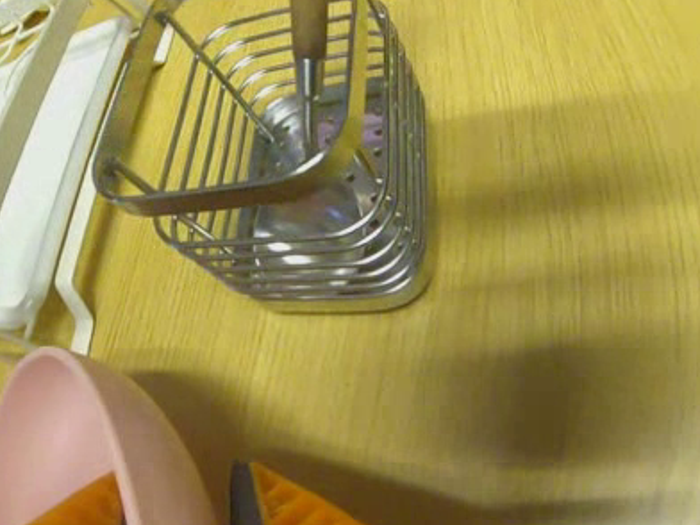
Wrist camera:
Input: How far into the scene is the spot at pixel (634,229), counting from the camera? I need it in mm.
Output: 186 mm
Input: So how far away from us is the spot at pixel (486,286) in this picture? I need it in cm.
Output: 19.9 cm
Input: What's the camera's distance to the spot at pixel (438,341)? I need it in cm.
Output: 19.7 cm
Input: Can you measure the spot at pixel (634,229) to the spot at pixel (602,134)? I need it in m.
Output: 0.045 m
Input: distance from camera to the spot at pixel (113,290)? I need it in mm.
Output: 259 mm
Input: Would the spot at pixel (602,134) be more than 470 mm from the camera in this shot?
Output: no
